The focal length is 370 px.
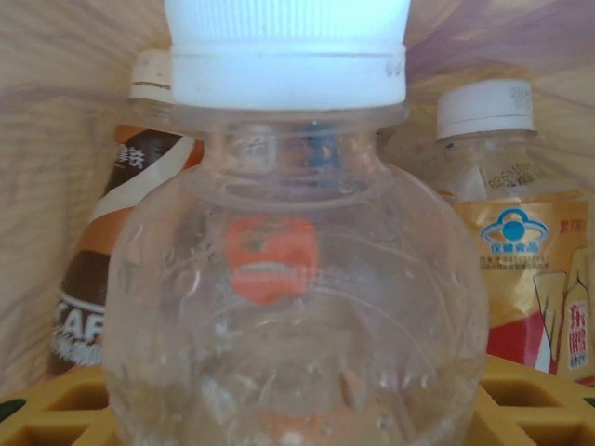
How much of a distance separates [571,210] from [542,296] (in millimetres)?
27

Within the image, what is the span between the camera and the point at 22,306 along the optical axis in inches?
5.01

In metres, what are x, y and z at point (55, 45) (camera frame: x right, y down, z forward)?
(-0.068, -0.051, 0.104)

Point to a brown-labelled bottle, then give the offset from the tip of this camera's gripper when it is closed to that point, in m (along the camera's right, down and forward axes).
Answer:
[95, 243], offset (-0.068, -0.028, 0.029)

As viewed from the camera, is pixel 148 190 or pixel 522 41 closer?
pixel 522 41

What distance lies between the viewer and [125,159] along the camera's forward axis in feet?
0.410

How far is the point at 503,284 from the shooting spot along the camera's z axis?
0.104 metres

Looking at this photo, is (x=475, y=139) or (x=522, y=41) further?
(x=475, y=139)

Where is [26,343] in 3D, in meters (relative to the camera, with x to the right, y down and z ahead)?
(-0.097, 0.044, 0.132)

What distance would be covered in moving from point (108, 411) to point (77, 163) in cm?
10.9

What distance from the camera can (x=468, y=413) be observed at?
0.060 metres

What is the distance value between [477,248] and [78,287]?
0.127 metres

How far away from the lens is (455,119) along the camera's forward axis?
0.116 m

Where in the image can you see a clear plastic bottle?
(297, 307)

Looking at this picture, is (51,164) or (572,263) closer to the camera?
(572,263)

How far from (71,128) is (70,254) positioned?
0.161 ft

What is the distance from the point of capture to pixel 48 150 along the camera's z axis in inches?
4.98

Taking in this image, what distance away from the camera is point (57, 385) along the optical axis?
70 millimetres

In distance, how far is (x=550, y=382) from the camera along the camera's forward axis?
0.221ft
